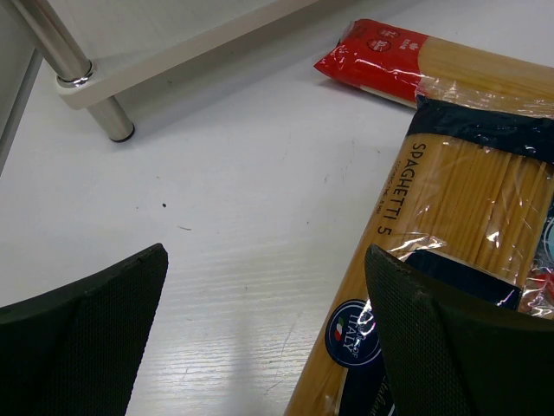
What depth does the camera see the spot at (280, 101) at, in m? About 0.317 meters.
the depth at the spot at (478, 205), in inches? 6.7 inches, roughly.
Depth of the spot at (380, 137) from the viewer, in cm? About 28.5 centimeters.
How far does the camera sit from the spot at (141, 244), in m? It's about 0.260 meters away.
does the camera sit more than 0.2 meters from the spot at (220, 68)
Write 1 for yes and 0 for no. 1
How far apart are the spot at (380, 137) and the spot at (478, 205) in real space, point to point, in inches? About 5.1 inches.
